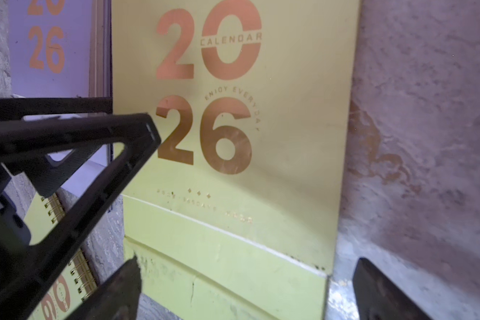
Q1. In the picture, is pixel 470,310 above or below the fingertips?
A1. Pixel 470,310 appears below the fingertips in the picture.

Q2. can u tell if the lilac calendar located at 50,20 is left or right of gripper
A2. I'd say left.

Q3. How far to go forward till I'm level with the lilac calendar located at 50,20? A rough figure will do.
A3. Something like 16 cm.

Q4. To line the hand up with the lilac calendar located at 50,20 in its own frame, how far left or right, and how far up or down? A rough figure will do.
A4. Move 17 cm left and 8 cm up.

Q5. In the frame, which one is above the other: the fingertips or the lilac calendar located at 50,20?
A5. The lilac calendar located at 50,20 appears above the fingertips in the frame.

